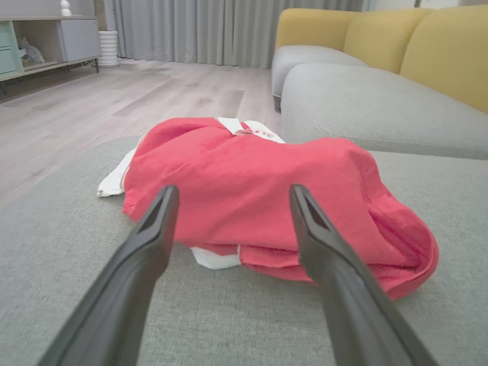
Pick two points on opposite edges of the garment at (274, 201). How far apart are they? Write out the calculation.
True size: about 32.5 cm
Opposite edges: (108, 174), (427, 227)
Size in the image = sqrt((427 - 108)^2 + (227 - 174)^2) = 323 px
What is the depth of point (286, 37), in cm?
261.5
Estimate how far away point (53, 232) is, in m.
0.26
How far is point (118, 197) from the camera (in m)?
0.30
